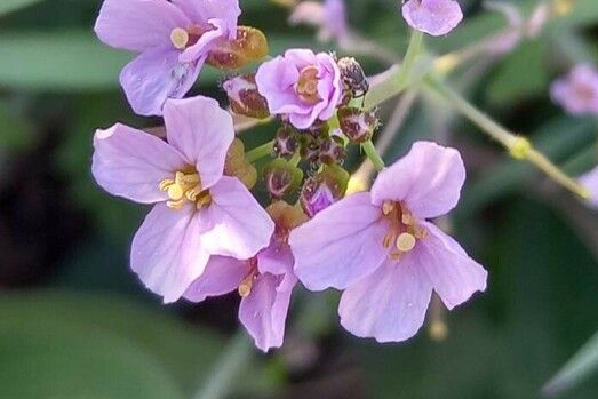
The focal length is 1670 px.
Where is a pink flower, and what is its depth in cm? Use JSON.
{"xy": [182, 194], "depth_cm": 14.5}
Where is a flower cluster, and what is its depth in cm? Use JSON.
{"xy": [285, 169], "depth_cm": 14.7}
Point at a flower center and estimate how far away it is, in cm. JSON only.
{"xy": [400, 230], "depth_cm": 14.4}
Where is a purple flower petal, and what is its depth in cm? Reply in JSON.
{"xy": [340, 244], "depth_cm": 14.0}
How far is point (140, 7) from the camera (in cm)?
14.8
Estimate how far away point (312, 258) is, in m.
0.139
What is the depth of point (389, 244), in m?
0.143
